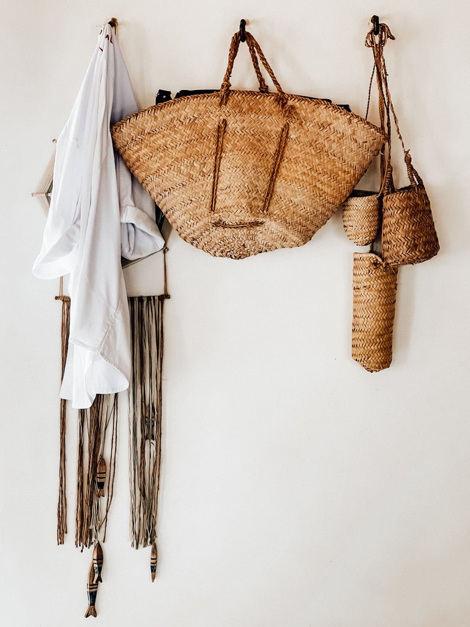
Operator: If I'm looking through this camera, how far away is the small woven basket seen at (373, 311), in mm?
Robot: around 1485 mm
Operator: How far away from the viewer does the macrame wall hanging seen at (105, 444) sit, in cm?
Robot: around 157.0 cm
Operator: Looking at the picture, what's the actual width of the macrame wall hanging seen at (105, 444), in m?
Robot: around 0.217 m
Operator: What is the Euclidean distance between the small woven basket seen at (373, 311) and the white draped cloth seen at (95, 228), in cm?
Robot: around 58.2 cm
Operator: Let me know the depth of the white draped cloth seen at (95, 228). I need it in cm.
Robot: around 141.4 cm
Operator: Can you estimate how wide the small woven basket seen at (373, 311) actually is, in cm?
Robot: around 8.2 cm
